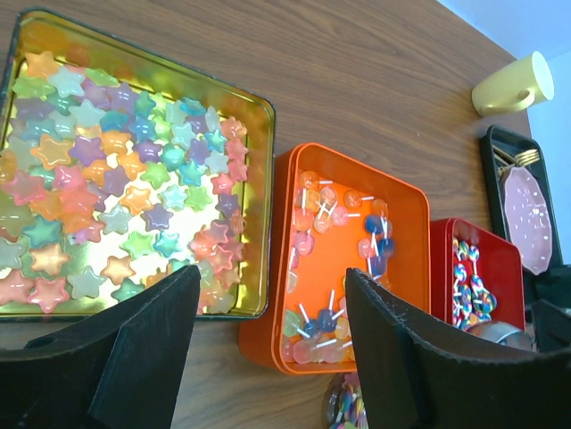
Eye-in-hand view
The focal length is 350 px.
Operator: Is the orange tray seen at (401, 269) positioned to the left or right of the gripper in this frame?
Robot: right
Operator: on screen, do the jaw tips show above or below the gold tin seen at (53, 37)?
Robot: below
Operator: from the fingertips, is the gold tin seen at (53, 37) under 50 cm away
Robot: yes
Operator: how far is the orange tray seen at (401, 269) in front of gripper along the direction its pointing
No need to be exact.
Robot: 5 in
